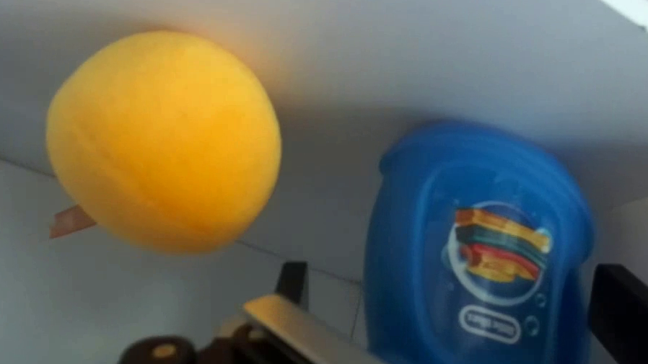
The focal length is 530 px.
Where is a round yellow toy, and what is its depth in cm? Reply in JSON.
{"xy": [164, 142], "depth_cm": 13.5}
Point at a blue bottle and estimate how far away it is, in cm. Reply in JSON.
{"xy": [479, 246], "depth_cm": 14.6}
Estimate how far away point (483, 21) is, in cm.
13.0
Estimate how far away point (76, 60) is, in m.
0.19
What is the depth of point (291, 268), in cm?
14.8
